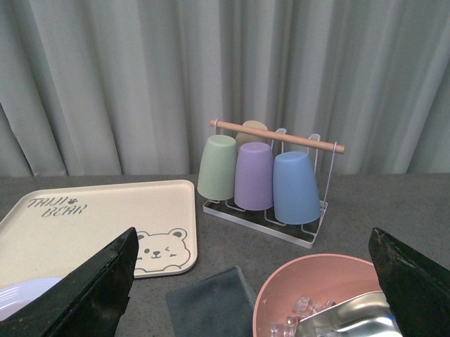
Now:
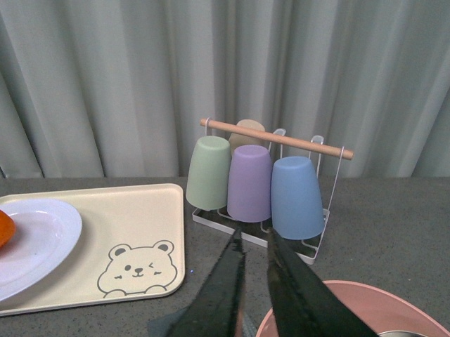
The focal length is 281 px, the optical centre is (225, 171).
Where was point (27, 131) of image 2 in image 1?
[54, 133]
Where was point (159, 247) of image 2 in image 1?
[173, 234]
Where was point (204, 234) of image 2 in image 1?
[213, 223]
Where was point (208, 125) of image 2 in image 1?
[217, 125]
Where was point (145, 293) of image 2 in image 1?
[162, 271]
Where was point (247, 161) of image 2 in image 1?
[251, 155]
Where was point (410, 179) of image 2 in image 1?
[405, 175]
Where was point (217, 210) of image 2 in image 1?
[225, 202]
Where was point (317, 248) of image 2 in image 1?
[315, 234]
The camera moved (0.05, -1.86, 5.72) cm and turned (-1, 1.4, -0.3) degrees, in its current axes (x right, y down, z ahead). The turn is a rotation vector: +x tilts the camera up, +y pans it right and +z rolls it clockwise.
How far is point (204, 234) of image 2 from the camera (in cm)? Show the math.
Match in image 1: (213, 223)
Lens distortion: small
Without the rotation = (213, 223) rotated by (1, -1.4, 0.3) degrees = (206, 218)
Parallax in y = 218 - 234 = -16 px
Pixels from centre = 218 - 171 = 47 px
Depth = (focal length * move down - pixels from centre * move ahead) / parallax = (281 * (-1.86) - 47 * 5.72) / (-16) = (-522.66 - 268.84) / (-16) = -791.5 / (-16) = 49.5 cm
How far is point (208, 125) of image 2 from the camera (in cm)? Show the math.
Match in image 1: (217, 125)
Lens distortion: small
Without the rotation = (217, 125) rotated by (1, -1.4, 0.3) degrees = (210, 120)
Parallax in y = 120 - 125 = -5 px, too small to triangulate
Depth ~ 49.3 cm
